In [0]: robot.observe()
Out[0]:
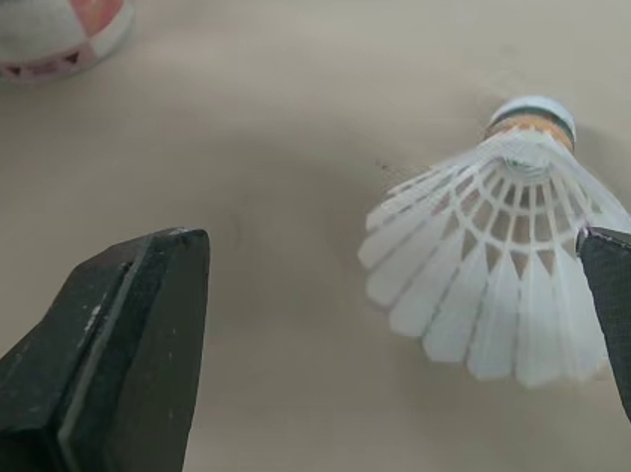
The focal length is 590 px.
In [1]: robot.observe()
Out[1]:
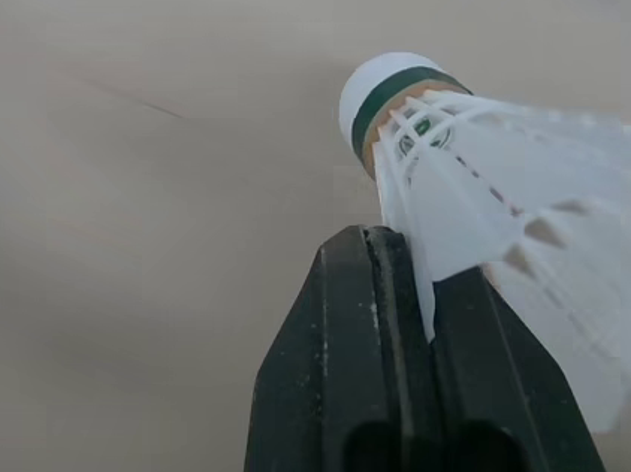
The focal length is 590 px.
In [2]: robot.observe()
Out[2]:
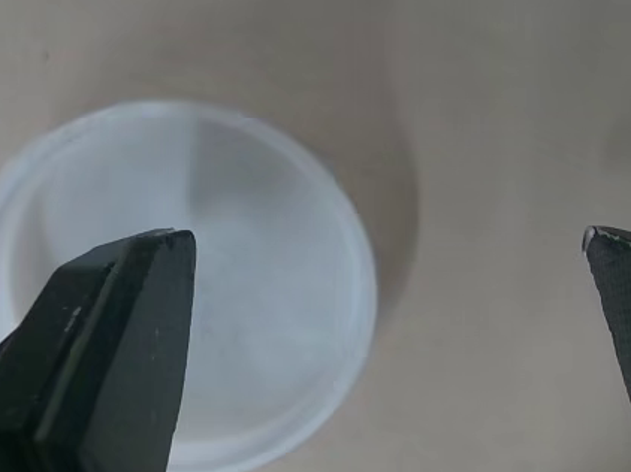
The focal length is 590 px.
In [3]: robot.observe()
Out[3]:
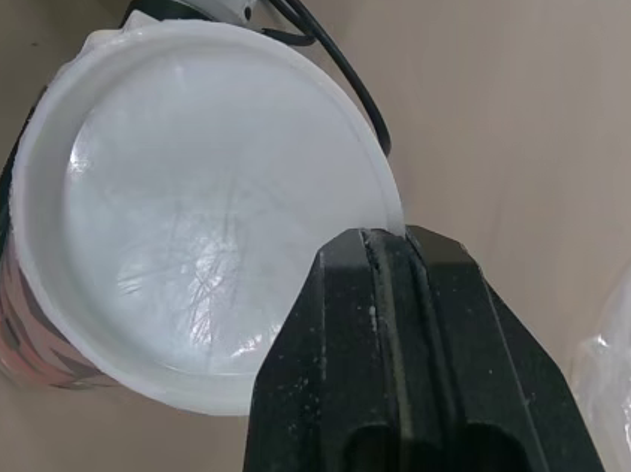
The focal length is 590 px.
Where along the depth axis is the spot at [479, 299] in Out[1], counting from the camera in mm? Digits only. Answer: 68
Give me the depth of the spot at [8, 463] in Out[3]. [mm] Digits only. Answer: 222
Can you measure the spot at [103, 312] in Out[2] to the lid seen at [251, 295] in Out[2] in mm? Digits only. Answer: 48
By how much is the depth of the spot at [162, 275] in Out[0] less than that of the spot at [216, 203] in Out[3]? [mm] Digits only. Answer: 33
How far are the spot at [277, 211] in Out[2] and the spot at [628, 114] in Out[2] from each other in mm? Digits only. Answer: 72
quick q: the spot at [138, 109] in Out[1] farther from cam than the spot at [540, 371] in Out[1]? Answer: yes
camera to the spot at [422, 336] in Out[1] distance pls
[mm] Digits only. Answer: 66
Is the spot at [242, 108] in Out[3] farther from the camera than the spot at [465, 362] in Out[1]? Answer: yes
